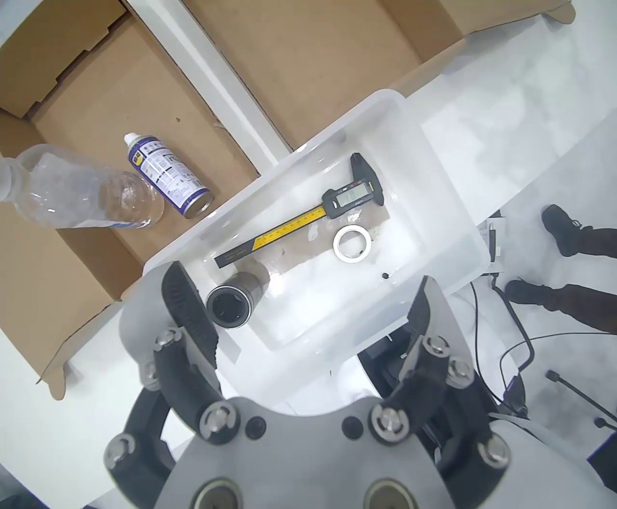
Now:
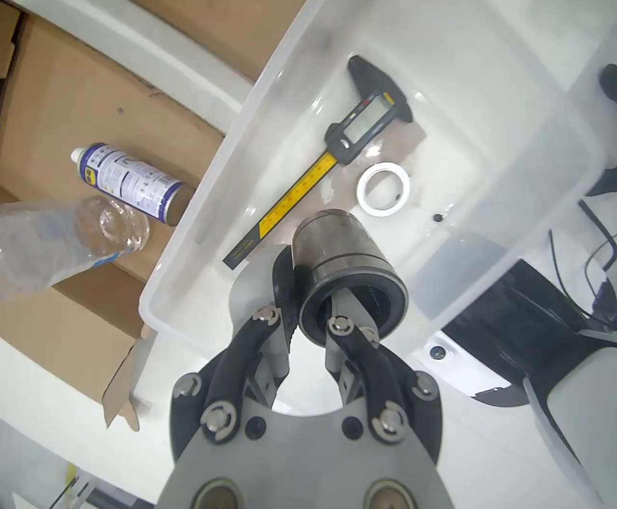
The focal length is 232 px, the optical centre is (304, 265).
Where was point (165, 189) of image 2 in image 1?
[194, 190]
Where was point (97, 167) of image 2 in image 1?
[147, 154]
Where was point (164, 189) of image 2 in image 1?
[194, 189]
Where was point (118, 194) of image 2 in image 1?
[155, 180]
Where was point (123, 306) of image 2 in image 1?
[111, 269]
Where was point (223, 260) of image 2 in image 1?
[215, 258]
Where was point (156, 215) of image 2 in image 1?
[179, 206]
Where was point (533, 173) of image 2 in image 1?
[451, 262]
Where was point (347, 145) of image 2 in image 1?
[336, 206]
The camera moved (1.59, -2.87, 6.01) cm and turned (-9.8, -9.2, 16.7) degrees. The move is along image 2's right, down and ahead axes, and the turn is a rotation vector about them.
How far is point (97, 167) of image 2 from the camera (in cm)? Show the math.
In image 1: (147, 154)
Lens distortion: too large to triangulate
Depth: about 19.2 cm
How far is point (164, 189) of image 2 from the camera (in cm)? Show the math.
In image 1: (194, 189)
Lens distortion: small
Corrected for the turn = (194, 189) rotated by (9.8, 9.2, -16.7) degrees = (209, 180)
Disparity in x = 209 - 164 = 45 px
Pixels from centre = 209 - 304 = -95 px
Depth = (focal length * move right - pixels from centre * move ahead) / disparity = (232 * 1.59 - (-95) * 6.01) / 45 = (368.88 - (-570.95)) / 45 = 939.83 / 45 = 20.9 cm
